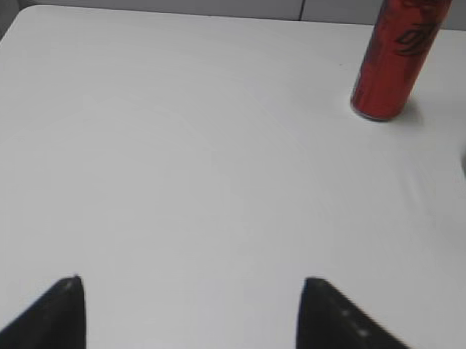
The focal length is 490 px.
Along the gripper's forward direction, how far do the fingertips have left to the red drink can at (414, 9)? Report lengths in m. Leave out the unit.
0.366

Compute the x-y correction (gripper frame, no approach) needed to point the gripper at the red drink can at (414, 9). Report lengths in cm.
20.1 right, then 6.5 up

